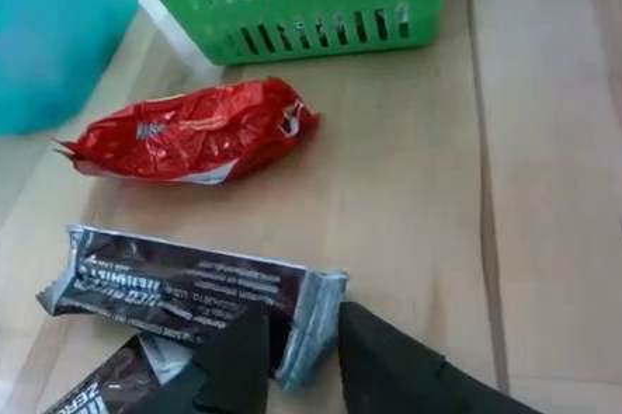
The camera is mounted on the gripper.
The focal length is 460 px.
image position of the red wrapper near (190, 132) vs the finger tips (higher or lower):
higher
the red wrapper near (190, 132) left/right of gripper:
left
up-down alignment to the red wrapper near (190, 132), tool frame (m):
up 0.040
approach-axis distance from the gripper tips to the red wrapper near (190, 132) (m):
0.046
